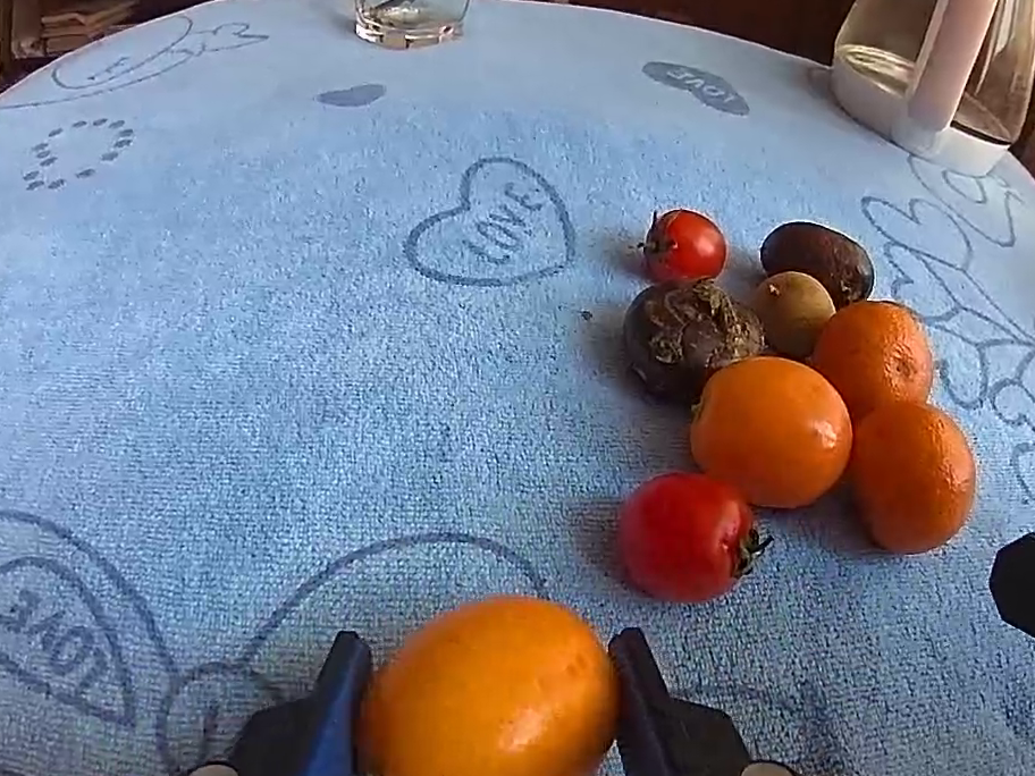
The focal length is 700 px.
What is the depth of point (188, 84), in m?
0.294
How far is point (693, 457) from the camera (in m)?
0.177
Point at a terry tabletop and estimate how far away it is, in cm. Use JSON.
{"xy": [225, 355], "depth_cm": 18.0}
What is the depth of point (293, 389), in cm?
17.6
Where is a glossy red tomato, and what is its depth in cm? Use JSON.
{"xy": [687, 537], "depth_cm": 13.7}
